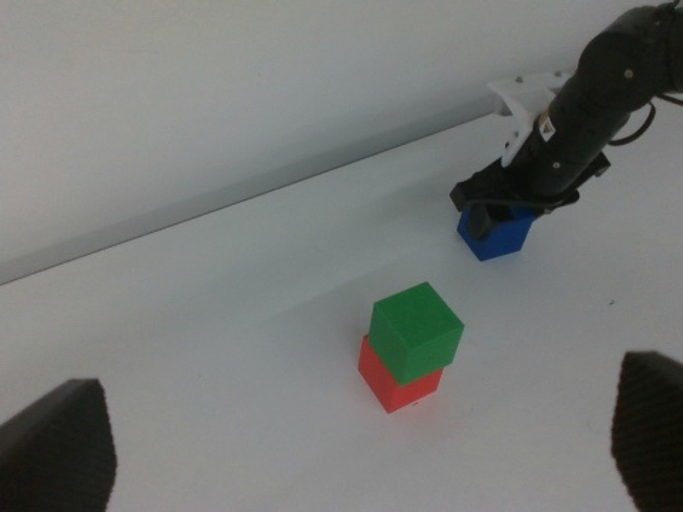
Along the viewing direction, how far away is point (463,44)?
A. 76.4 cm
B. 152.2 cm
A
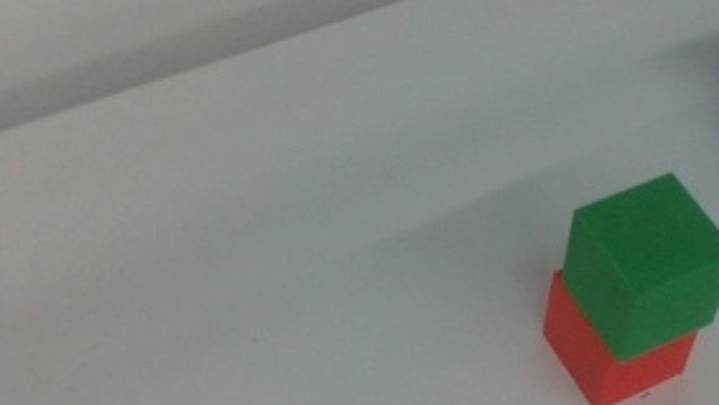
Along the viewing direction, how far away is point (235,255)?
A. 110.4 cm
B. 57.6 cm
B
